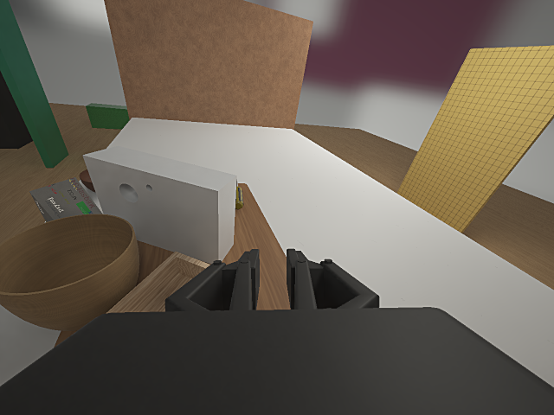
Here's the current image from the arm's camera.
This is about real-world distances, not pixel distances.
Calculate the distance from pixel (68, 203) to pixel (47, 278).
Approximately 5.2 inches

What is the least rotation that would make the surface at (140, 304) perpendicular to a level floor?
Approximately 1°

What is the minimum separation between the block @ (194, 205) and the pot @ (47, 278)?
Approximately 1.5 inches

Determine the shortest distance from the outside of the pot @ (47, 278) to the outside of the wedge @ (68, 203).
Approximately 3.4 inches

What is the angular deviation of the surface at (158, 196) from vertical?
Approximately 0°

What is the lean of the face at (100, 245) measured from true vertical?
Approximately 11°

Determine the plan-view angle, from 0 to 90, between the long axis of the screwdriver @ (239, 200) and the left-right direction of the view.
Approximately 79°

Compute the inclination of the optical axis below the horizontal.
Approximately 32°

